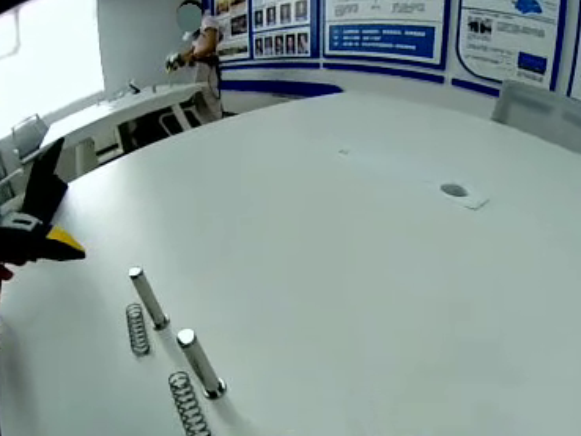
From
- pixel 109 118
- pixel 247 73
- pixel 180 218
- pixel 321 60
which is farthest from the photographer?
pixel 247 73

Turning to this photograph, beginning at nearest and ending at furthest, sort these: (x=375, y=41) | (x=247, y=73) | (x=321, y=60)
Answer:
(x=375, y=41), (x=321, y=60), (x=247, y=73)

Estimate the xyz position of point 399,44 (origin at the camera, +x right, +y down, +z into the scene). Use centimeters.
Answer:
(71.6, -132.8, 214.2)

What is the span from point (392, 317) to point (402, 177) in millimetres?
277

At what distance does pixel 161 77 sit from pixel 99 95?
2.852 feet

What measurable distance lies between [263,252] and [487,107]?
2095mm

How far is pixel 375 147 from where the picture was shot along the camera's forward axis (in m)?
0.583

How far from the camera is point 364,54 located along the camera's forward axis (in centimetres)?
242.5

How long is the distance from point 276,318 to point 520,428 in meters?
0.196

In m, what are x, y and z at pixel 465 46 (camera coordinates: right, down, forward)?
(1.037, -1.191, 1.748)

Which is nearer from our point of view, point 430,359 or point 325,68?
point 430,359

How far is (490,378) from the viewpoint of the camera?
0.175 metres

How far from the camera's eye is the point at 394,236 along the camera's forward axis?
0.331 meters

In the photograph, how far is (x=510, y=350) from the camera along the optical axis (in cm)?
19.1

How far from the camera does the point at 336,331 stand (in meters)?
0.233

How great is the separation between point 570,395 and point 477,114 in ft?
7.144

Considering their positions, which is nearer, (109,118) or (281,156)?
(281,156)

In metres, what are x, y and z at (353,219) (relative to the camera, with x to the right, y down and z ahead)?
(0.070, 0.001, 0.368)

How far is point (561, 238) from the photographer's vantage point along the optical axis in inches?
12.20

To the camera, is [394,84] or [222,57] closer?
[394,84]

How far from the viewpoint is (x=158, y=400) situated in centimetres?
19.4

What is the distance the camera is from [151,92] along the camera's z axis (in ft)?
8.055

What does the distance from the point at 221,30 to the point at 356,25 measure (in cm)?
232.7
